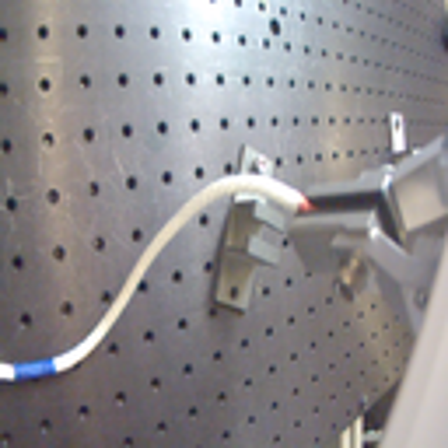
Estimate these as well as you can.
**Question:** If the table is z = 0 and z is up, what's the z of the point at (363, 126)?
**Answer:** ~0 millimeters

